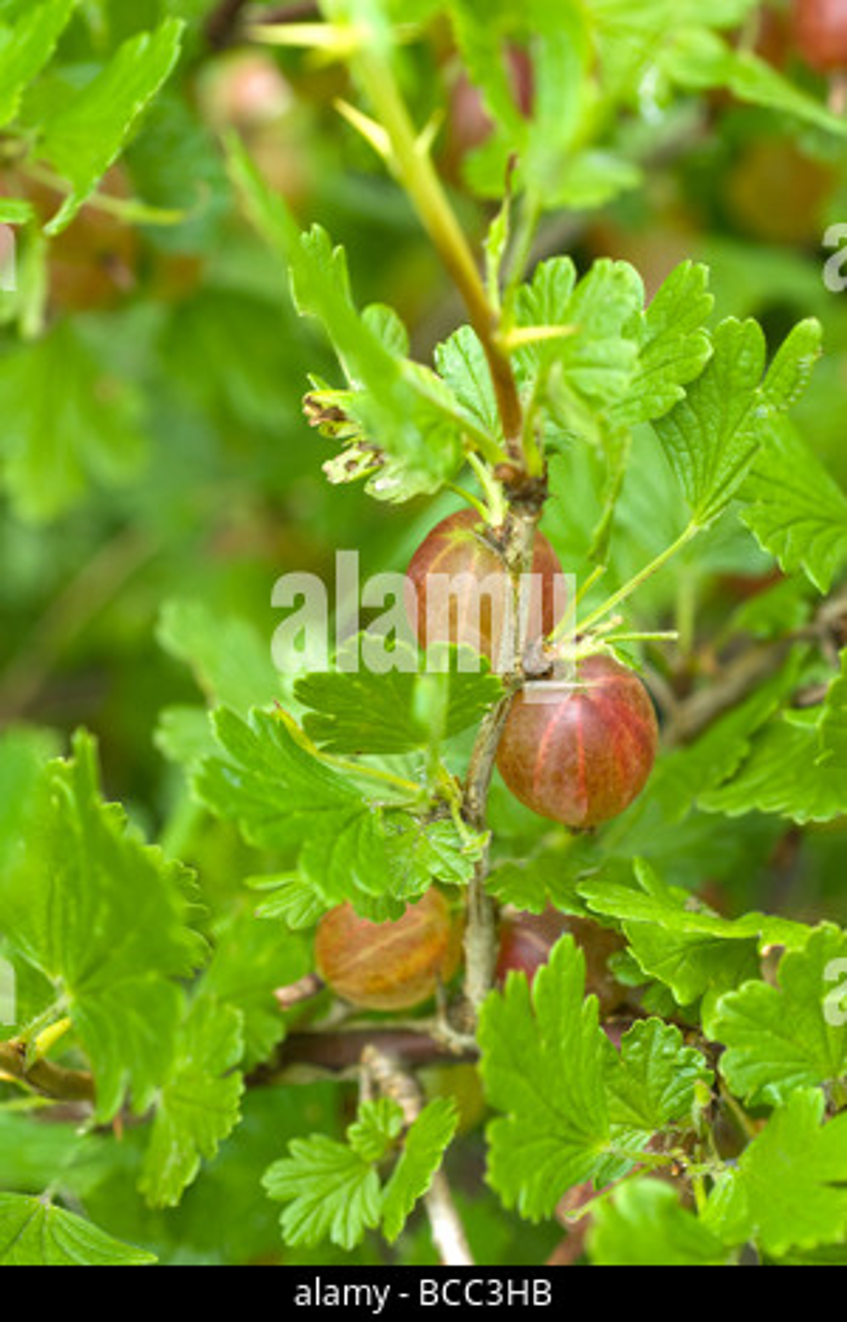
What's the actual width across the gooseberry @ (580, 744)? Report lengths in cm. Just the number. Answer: 2.0
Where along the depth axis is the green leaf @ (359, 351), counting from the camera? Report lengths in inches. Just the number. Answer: 8.5
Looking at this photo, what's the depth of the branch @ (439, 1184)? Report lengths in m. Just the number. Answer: 0.277
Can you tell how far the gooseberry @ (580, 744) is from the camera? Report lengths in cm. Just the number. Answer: 25.3
